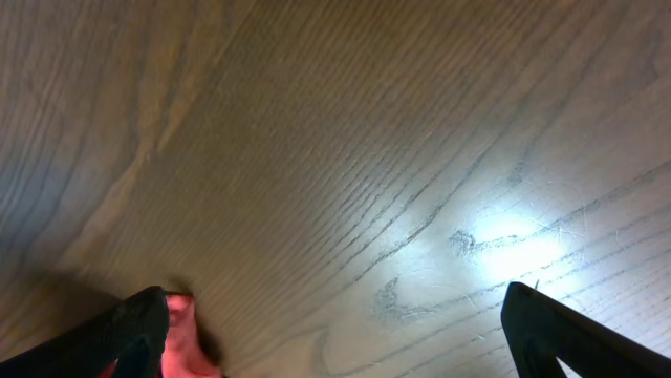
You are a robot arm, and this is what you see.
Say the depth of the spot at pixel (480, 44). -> It's 17.3 cm away.
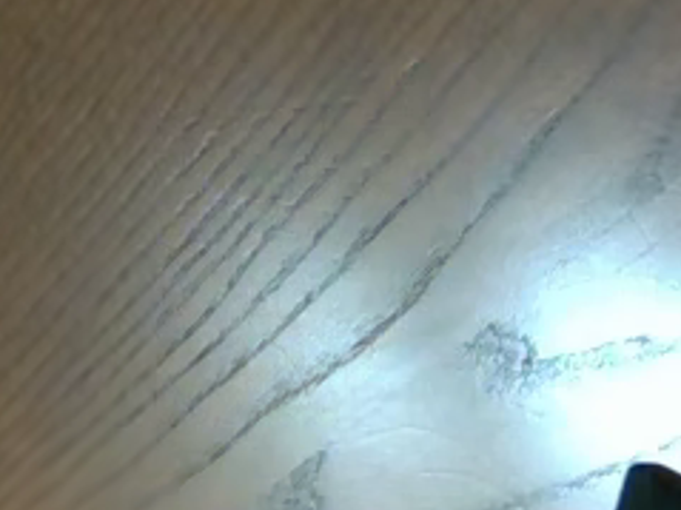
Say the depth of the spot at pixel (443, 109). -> It's 20.5 cm away.
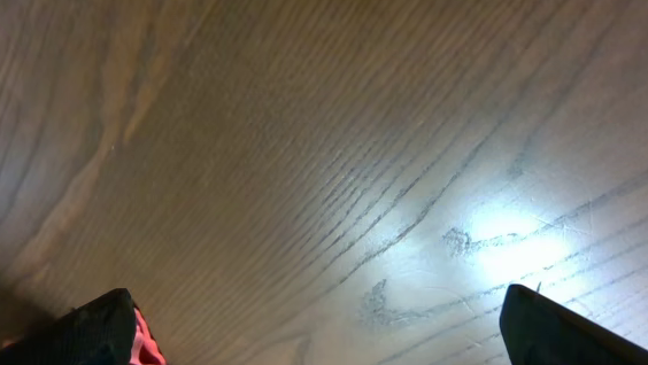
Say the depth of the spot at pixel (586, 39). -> It's 17.0 cm away.
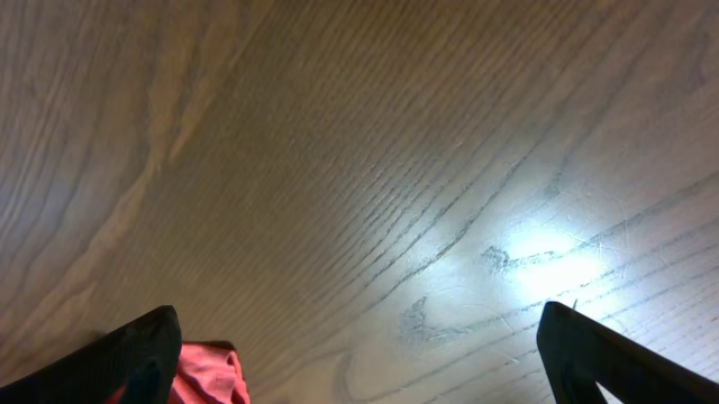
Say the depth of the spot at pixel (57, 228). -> It's 28.0 cm away.
